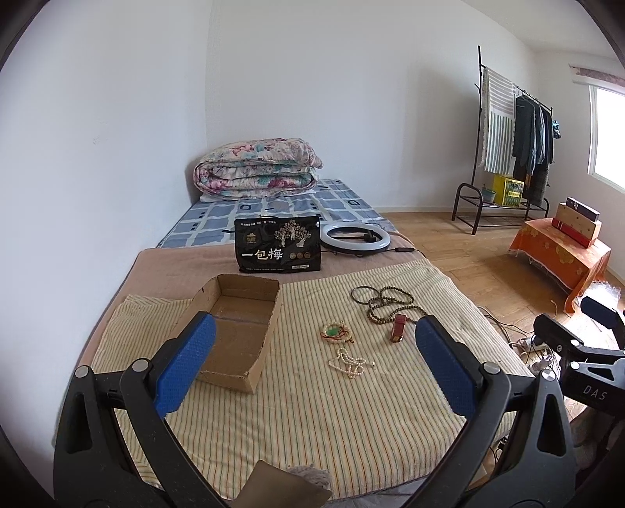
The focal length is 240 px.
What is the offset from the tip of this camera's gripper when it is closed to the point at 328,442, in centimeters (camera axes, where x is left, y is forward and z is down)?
(-2.3, 13.3, 25.2)

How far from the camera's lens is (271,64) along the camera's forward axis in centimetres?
138.6

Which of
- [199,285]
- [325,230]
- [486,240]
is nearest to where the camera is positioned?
[199,285]

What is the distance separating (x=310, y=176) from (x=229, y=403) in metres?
1.259

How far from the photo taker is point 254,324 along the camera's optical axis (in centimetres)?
47.5

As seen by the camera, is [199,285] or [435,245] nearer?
[199,285]

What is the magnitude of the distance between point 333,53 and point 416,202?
1512 mm

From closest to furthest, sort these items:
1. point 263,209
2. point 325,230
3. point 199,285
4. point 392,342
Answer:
point 392,342 < point 199,285 < point 325,230 < point 263,209

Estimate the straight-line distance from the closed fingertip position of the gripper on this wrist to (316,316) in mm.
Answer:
400

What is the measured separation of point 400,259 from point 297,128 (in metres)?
1.367

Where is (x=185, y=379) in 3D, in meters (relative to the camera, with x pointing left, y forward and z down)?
(0.049, 0.073, 0.051)

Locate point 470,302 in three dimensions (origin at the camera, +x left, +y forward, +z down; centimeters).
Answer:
(-42.7, 54.3, 15.2)

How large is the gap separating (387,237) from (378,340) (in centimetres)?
45.1

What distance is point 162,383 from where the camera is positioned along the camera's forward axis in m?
0.058

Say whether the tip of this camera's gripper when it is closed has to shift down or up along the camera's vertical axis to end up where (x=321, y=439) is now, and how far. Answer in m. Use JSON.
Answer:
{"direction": "down", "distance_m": 0.250}

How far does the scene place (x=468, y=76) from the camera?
1532 millimetres

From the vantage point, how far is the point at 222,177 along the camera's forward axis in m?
1.257

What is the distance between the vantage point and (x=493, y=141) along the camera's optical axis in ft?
4.868

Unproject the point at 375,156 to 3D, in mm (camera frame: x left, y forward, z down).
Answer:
(-512, 1852, -745)

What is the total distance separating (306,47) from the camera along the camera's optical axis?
1.360 metres

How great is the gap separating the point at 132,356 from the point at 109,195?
1.560 feet

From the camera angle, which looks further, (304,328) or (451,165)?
(451,165)

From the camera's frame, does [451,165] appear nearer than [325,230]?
No

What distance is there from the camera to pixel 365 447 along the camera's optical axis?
9.92 inches

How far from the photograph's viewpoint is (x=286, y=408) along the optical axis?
317 mm

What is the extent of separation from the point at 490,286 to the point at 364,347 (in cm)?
112.6

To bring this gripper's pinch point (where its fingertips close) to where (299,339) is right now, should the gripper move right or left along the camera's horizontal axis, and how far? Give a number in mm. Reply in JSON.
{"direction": "left", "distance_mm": 27}
